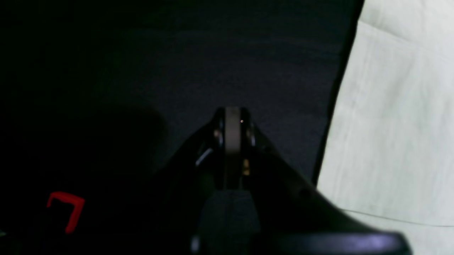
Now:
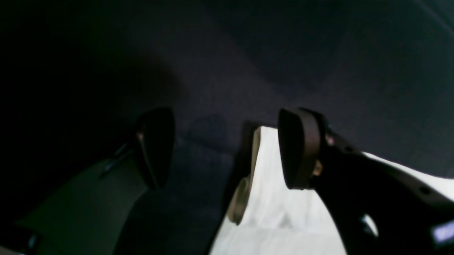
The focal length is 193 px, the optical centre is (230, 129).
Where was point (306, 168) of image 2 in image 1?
on the gripper
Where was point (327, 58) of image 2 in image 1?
out of view
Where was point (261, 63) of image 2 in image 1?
out of view
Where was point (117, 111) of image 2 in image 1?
[214, 24]
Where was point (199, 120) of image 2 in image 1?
[284, 20]
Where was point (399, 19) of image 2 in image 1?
out of view
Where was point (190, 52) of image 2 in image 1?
out of view
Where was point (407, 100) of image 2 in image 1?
out of view
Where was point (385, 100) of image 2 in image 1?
out of view
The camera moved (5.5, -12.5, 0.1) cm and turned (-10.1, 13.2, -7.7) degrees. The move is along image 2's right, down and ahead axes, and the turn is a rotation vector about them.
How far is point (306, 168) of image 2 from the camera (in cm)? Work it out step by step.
Match in image 1: it moves with the camera, so can't triangulate
Depth: about 7.9 cm
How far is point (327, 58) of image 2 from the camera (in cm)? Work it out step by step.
Match in image 1: out of view, so can't triangulate
Depth: about 19.0 cm
